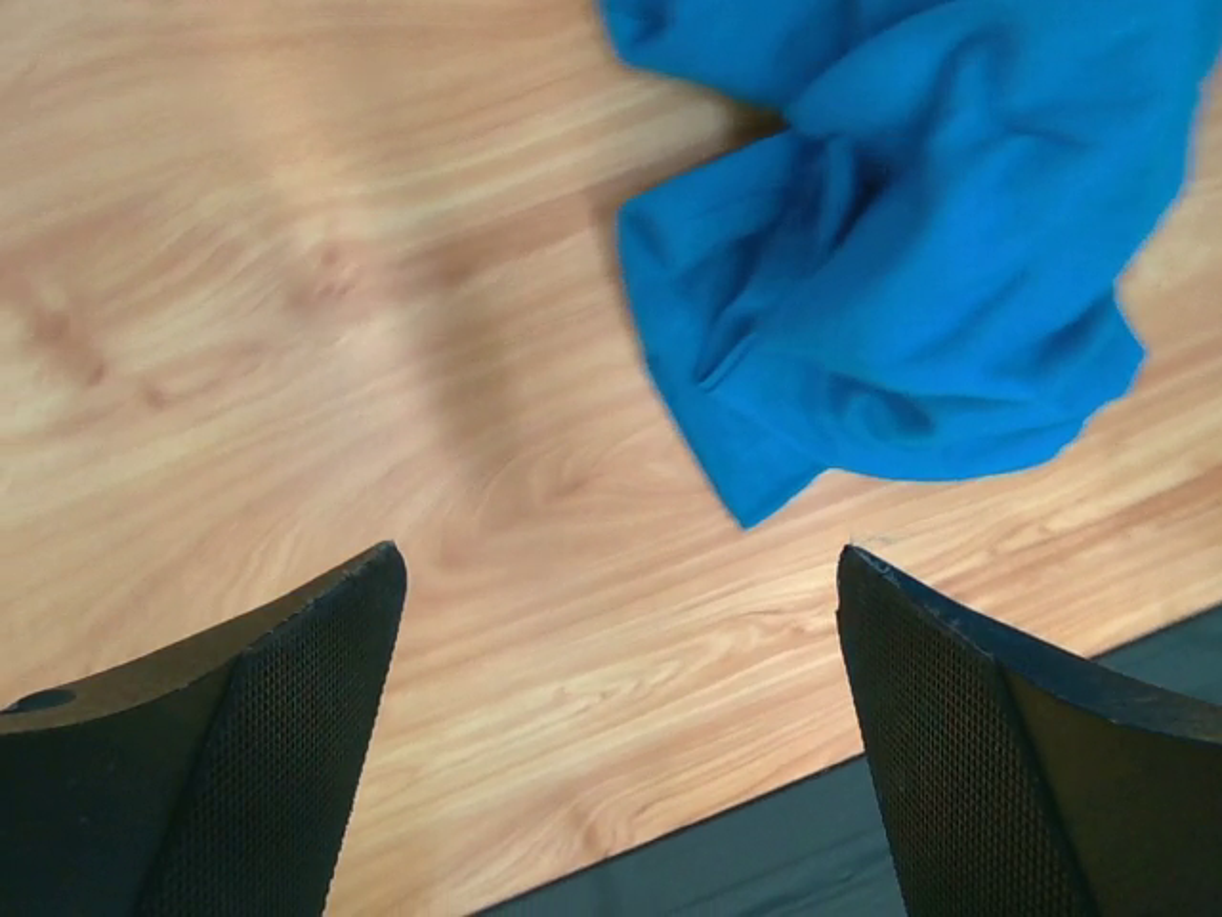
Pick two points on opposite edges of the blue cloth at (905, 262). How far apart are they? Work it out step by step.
True size ≈ 15.4 cm
Edges: (621, 262), (1125, 262)
Size in pixels = 1125 − 621 = 504 px
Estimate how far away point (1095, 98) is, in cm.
18.3
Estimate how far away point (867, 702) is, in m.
0.129
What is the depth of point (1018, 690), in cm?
8.1
